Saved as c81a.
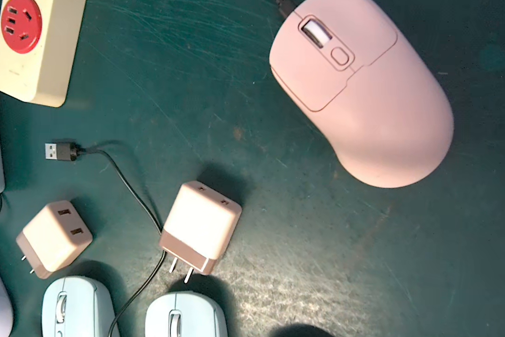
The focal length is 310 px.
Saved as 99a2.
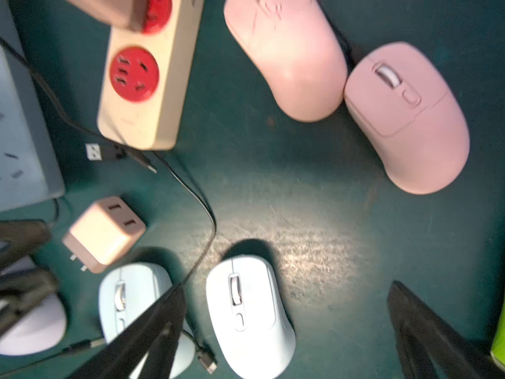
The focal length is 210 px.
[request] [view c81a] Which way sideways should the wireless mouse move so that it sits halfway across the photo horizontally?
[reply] left
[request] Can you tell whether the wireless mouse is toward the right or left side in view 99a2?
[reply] right
